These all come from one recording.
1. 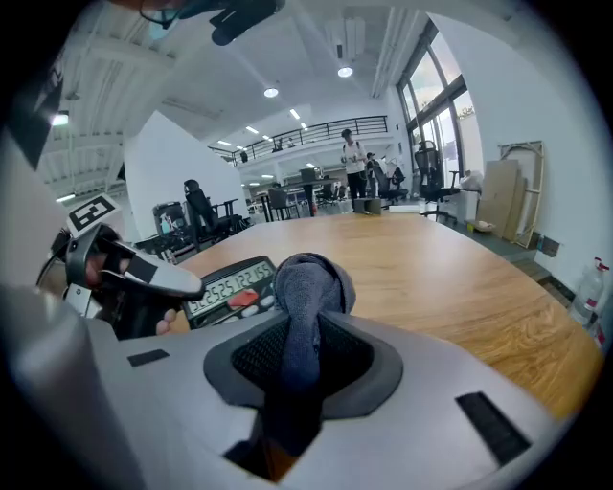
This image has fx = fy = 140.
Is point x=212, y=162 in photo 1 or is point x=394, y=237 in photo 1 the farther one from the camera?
point x=212, y=162 in photo 1

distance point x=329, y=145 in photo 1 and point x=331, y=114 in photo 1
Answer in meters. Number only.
1.41

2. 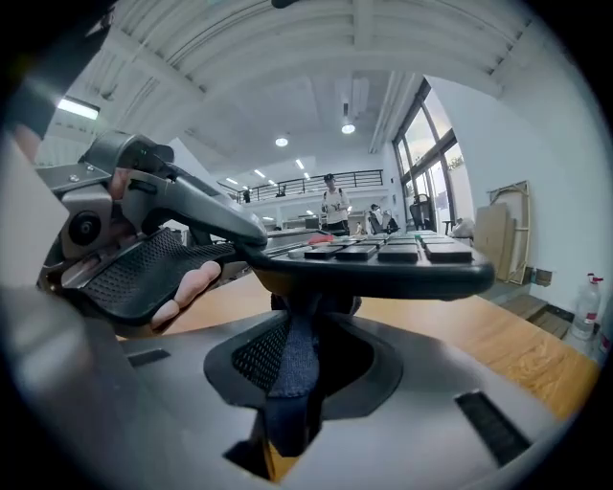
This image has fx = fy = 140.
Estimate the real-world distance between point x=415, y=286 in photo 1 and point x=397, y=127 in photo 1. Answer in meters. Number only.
6.07

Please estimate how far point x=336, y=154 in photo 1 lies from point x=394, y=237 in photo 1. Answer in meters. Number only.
6.28

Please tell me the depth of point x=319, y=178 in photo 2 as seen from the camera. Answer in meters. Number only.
6.27

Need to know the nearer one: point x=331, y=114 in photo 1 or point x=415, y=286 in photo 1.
point x=415, y=286 in photo 1

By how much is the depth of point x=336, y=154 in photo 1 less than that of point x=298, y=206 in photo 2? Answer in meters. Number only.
1.12

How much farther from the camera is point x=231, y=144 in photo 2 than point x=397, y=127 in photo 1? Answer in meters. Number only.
1.63

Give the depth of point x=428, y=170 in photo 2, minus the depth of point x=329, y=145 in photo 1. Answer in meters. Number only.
-2.10

